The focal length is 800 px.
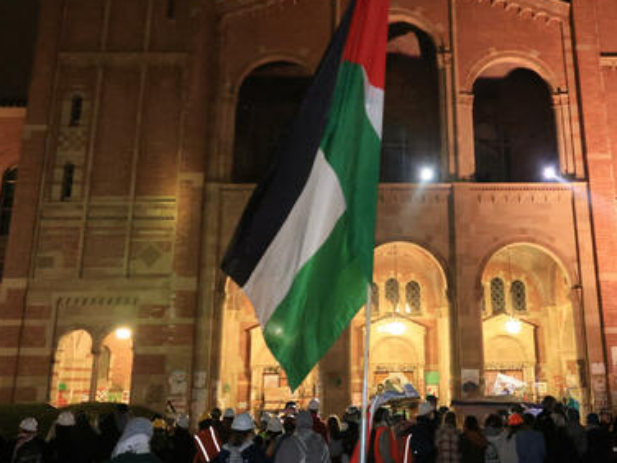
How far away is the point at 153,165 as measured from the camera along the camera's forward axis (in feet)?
87.4

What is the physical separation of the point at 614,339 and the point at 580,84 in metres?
8.53

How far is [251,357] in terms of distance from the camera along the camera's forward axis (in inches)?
1108

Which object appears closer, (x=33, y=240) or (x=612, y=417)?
(x=612, y=417)

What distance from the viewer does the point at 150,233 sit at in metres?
26.0

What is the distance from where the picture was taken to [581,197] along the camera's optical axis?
25078mm

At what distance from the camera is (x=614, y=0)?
2712 centimetres

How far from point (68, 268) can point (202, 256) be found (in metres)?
4.22

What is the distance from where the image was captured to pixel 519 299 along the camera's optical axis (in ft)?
93.8

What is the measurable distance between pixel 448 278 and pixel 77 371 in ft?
39.9

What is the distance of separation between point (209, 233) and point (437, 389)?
919 cm

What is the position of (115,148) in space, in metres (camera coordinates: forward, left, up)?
(26.91, 6.21, 2.80)

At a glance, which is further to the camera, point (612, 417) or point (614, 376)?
point (614, 376)

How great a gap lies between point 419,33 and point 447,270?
9.34 metres

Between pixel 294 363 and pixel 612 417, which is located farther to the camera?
pixel 612 417

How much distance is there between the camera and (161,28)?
27.7 m

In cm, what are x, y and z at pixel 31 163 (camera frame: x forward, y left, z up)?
(2706, 886, 232)

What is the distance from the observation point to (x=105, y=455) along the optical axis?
1359cm

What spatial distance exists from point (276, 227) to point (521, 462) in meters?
7.77

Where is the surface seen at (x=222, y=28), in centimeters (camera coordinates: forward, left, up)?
(2753, 291, 703)

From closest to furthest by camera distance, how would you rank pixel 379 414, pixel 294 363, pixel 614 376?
pixel 294 363 < pixel 379 414 < pixel 614 376

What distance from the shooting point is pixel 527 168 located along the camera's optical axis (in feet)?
96.0

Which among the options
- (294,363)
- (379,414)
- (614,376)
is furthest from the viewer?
(614,376)
